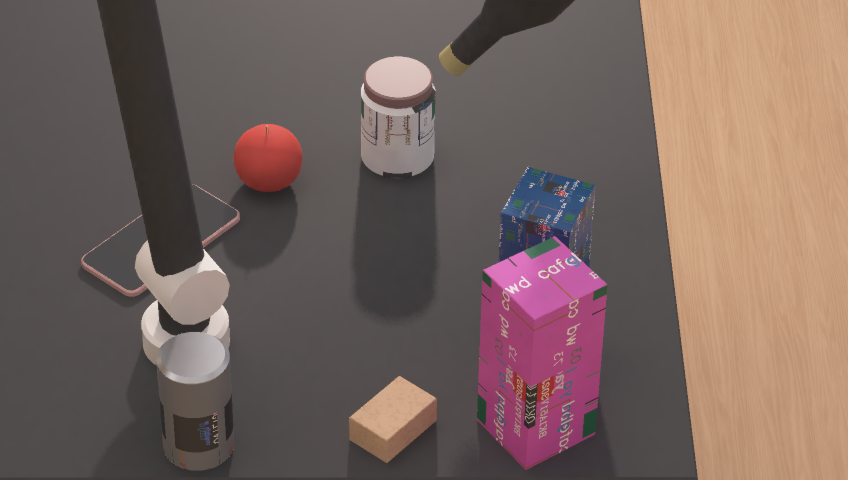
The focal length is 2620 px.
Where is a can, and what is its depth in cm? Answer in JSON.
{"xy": [195, 400], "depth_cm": 235.3}
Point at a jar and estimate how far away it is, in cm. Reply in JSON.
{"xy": [397, 117], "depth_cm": 266.5}
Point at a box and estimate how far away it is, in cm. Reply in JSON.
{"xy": [540, 351], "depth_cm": 232.9}
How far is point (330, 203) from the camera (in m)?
2.698
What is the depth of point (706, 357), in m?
3.734
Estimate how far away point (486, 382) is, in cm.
242.4
